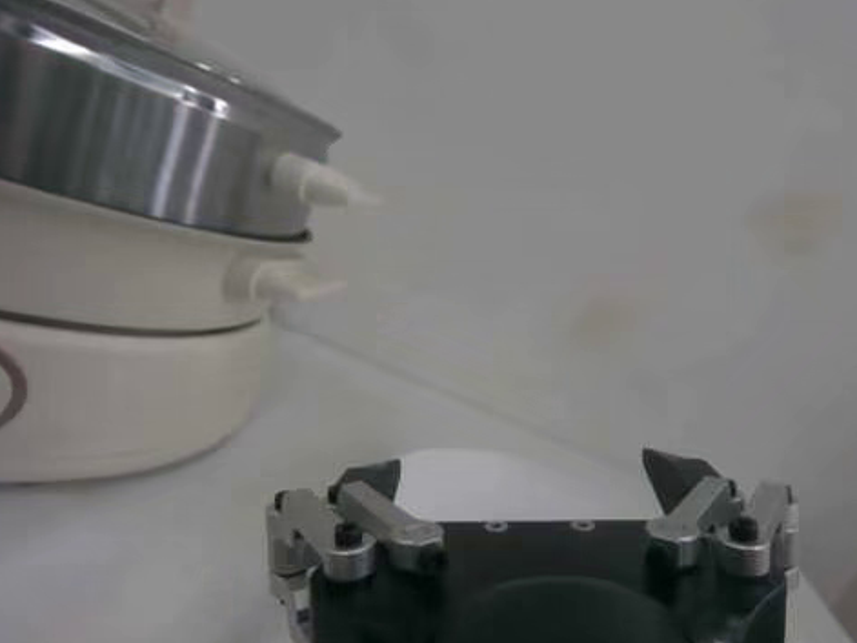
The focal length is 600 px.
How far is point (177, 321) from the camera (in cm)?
31.0
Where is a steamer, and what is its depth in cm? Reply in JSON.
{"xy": [75, 139], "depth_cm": 24.5}
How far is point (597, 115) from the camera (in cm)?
62.1
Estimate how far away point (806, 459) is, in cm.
66.4
